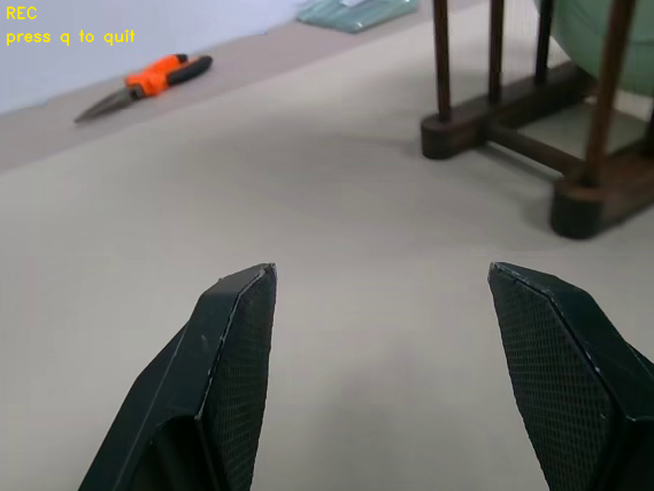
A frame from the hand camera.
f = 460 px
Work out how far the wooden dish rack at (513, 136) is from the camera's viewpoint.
About 232 mm.

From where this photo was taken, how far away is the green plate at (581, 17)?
The depth is 234 mm.

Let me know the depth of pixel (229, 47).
Approximately 552 mm.

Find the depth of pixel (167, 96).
About 442 mm from the camera.

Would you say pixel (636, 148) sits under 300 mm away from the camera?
yep

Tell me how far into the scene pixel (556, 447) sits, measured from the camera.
73 mm.

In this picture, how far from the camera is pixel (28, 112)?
I'd say 480 mm.

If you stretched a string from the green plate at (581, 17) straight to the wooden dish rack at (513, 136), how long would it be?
Best guess: 75 mm.

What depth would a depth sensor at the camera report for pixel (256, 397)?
It's about 84 mm away.

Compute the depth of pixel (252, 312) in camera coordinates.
Somewhere near 85 mm.

